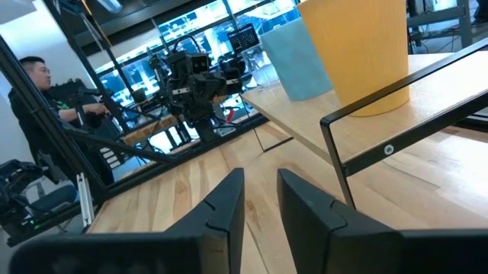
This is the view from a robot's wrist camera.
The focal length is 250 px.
| depth of the yellow-orange cup near (x=357, y=53) | 19.0 cm |
| gripper-frame in-plane gripper move to the yellow-orange cup near (x=357, y=53) | 7.8 cm to the right, 4.9 cm up |
